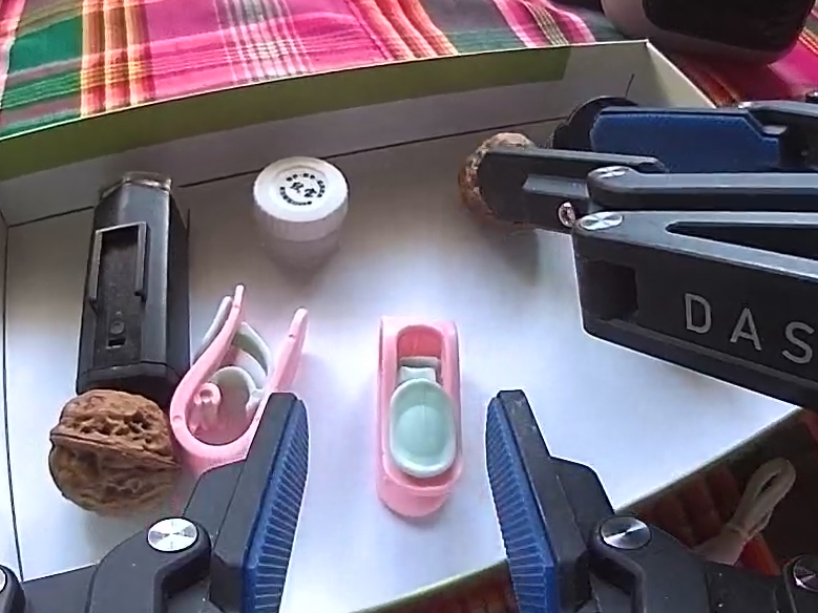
### Would the white cap near x=297, y=192 make it through a 4 centimetres-wide passage?
Yep

### Tell me the distance from the viewpoint to the pink clip near x=414, y=344. Use centimetres. Round it. Digits only.
15

